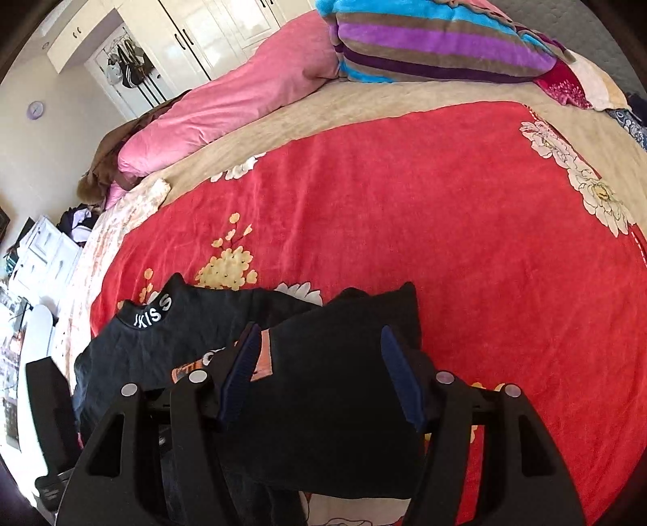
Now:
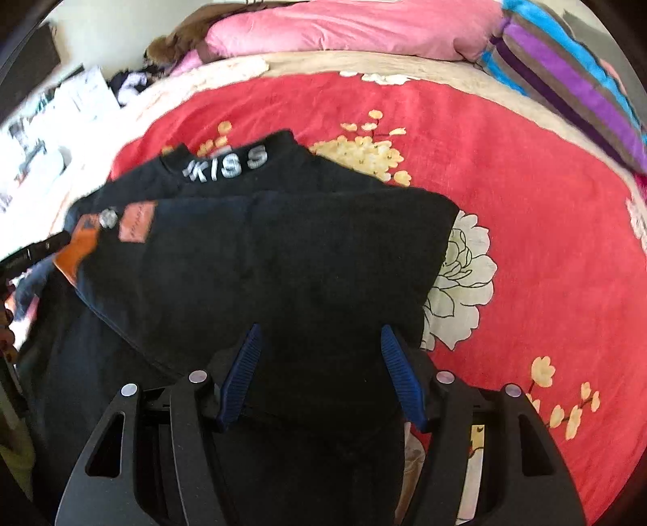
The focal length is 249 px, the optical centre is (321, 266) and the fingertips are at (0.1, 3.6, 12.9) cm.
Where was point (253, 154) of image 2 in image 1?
[162, 302]
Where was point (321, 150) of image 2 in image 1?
[203, 276]
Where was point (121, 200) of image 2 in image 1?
[106, 353]
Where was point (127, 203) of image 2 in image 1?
[111, 354]
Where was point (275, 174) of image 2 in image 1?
[178, 312]
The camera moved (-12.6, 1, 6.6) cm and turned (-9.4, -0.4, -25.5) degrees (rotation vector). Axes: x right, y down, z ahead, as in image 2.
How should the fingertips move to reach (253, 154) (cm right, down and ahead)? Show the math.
In image 1: (162, 302)
Lens distortion: too large to triangulate
Depth: about 19.0 cm
Right of the camera: about -5.8 cm
Down from the camera: about -9.5 cm
Offset = (right, down, depth) - fingertips = (-5.8, -9.5, 19.0) - (0.1, 3.6, 12.9) = (-5.9, -13.1, 6.1) cm
Between the fingers? no
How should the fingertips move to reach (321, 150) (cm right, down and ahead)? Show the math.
In image 1: (203, 276)
Lens distortion: too large to triangulate
Depth: about 21.1 cm
Right of the camera: about 0.0 cm
Down from the camera: about -10.7 cm
Offset = (right, down, depth) - fingertips = (0.0, -10.7, 21.1) - (0.1, 3.6, 12.9) = (-0.1, -14.3, 8.2) cm
Between the fingers? no
